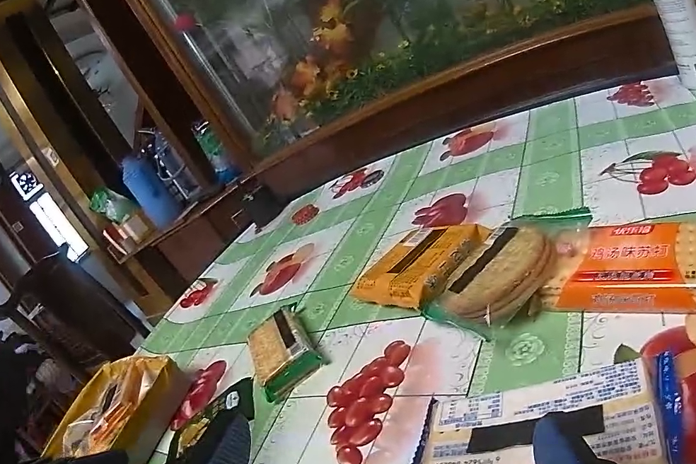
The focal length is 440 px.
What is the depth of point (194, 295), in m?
0.616
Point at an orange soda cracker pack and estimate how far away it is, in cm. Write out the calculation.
Position in the image: (418, 265)
Edges: (376, 303), (467, 224)
Size in pixels = √((467 - 376)² + (303 - 224)²) = 121 px
Real size ≈ 9.1 cm
Depth = focal length · real size / size in pixels = 440 · 9.1 / 121 = 33.1 cm
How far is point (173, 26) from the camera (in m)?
1.225
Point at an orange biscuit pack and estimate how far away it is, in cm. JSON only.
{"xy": [681, 268], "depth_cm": 18.1}
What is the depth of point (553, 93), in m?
1.032
